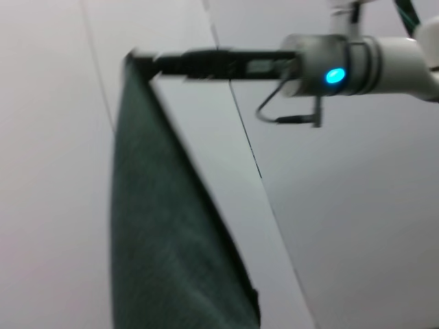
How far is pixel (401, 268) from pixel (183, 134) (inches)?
18.0 inches

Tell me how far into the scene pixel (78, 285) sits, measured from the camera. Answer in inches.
20.9 inches

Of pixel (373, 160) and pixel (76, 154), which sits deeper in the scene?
pixel (373, 160)

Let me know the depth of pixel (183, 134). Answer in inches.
30.8 inches

